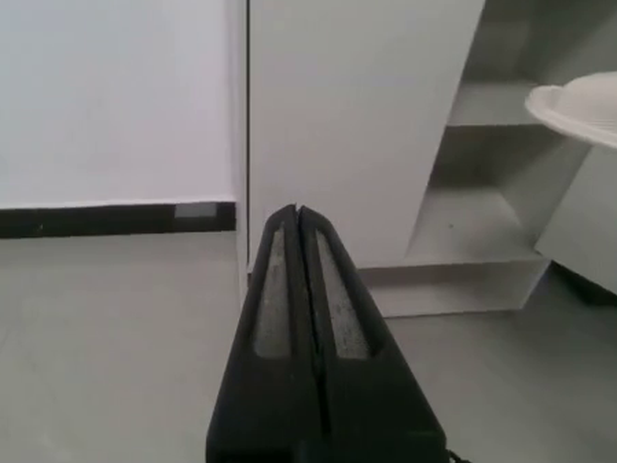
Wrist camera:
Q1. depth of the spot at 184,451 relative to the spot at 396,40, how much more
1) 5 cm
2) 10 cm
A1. 2

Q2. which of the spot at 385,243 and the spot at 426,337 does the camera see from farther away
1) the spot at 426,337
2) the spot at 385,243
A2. 1

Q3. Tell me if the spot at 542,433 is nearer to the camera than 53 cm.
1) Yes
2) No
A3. 2

